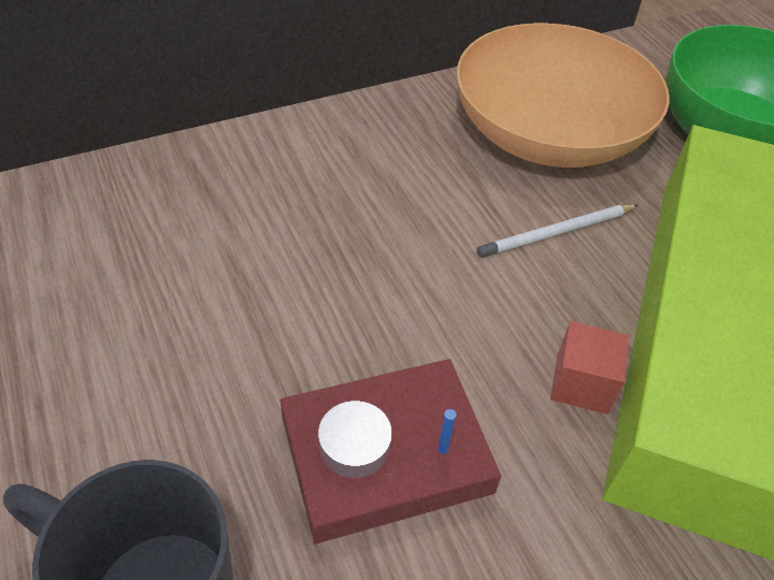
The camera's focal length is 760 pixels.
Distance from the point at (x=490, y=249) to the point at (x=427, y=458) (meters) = 0.16 m
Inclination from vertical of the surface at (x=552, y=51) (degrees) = 33 degrees
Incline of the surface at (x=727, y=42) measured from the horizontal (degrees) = 84 degrees
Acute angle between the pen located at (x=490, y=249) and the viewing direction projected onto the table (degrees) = 64 degrees
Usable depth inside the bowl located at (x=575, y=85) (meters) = 0.04 m
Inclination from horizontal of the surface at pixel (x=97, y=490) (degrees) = 87 degrees
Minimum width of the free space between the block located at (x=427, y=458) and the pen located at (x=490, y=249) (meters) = 0.09 m
